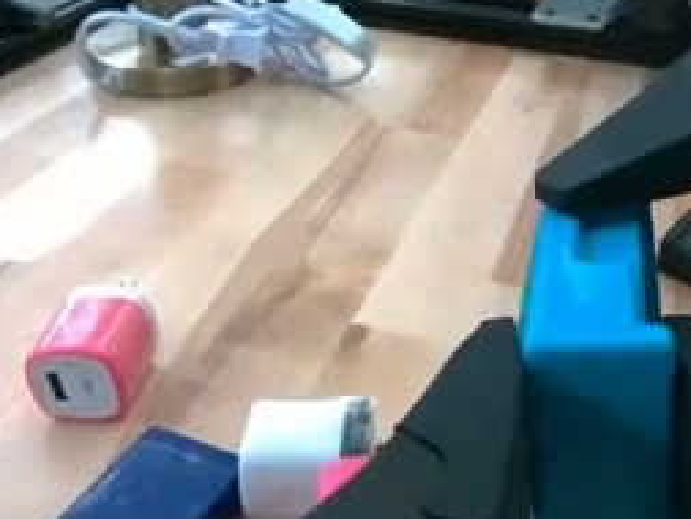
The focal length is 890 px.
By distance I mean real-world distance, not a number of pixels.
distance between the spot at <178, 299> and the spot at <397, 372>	9.5 cm.
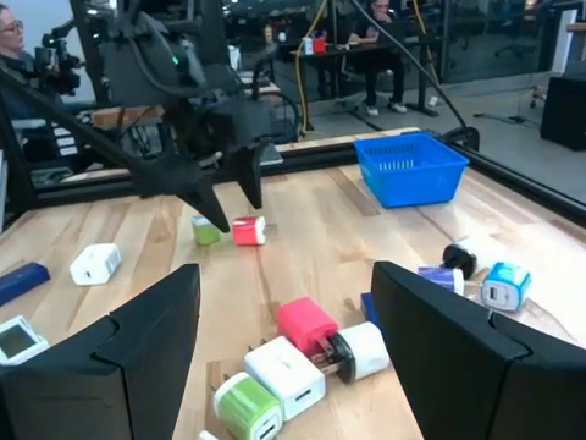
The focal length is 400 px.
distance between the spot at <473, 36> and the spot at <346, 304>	527.6 cm.
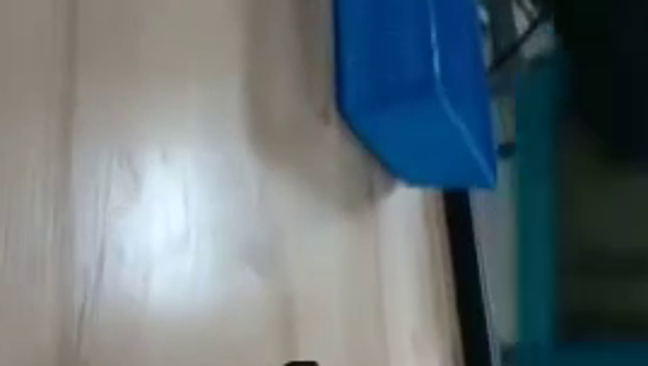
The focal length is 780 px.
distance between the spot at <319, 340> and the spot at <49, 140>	15.0 cm.
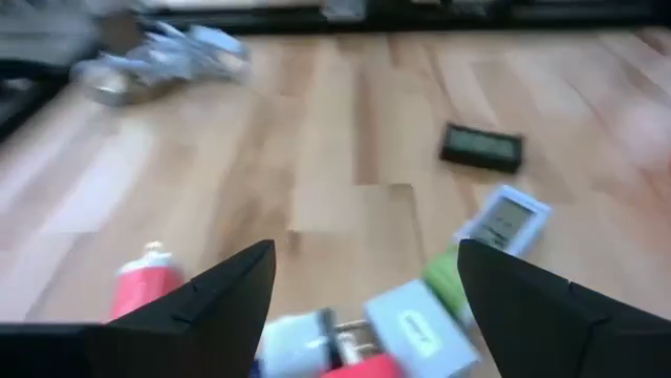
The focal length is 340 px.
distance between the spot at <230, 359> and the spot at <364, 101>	29.5 cm.
